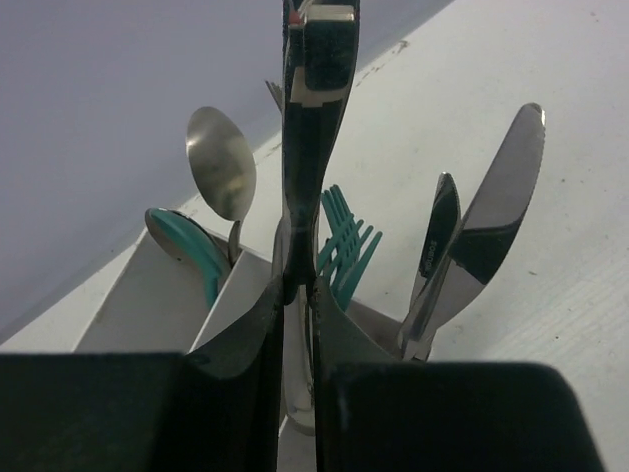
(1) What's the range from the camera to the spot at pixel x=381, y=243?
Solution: 302 millimetres
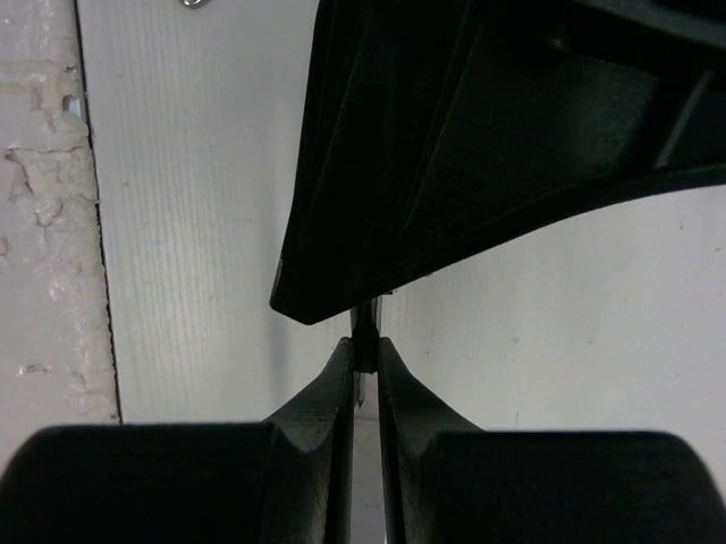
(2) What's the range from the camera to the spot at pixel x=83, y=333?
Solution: 258 millimetres
